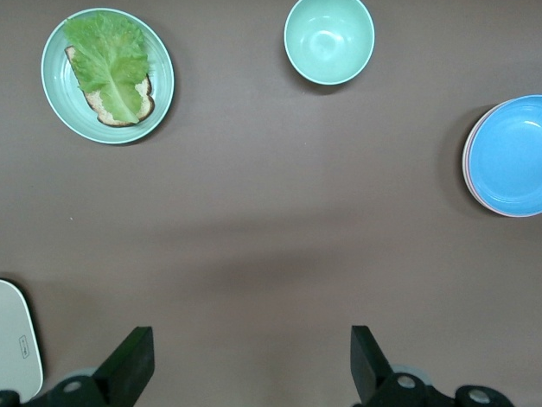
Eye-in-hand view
how far away is pixel (175, 176) from the camera in this shot
Report lengths in inches. 22.3 in.
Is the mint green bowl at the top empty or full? empty
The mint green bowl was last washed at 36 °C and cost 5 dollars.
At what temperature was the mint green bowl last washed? 36 °C
distance camera the point at (466, 173)
Report lengths in inches. 22.2 in.
I'm wondering how far the point at (466, 173) is from pixel (190, 36). Report lengths in inches. 20.0 in.
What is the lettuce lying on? a slice of bread
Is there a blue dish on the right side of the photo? yes
